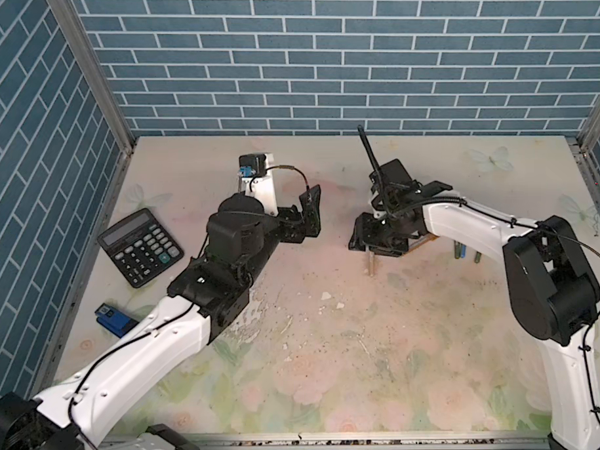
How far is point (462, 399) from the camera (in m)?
0.839
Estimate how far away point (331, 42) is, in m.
1.053
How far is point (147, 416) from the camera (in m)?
0.817
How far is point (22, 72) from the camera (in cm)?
86.6
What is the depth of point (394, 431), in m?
0.807
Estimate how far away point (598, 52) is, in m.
1.076
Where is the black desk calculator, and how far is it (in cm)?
(143, 251), 100.4 cm
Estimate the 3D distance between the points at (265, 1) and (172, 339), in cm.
70.7
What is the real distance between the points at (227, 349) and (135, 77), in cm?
65.6
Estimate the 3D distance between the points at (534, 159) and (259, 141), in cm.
70.2
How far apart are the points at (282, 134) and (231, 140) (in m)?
0.130
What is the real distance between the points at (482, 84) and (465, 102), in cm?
5.9
